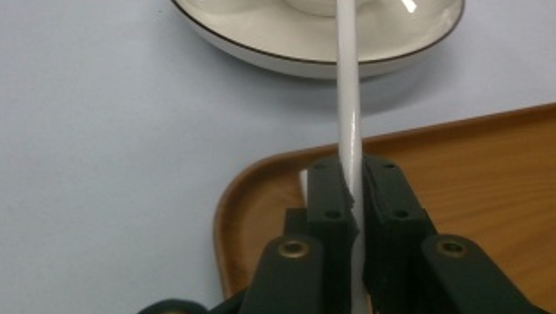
> Can you tell me which is farther away, the white chopstick seen at x=346, y=85 or point x=110, y=194? Reply in plain English.
Point x=110, y=194, by depth.
> How far into the scene is point x=2, y=277, counting from the camera, in metres? Reply in plain English.
0.145 meters from the camera.
> So how far is the white chopstick seen at x=346, y=85 from point x=15, y=89, in metres? Reply in plain English.
It comes to 0.178 meters.
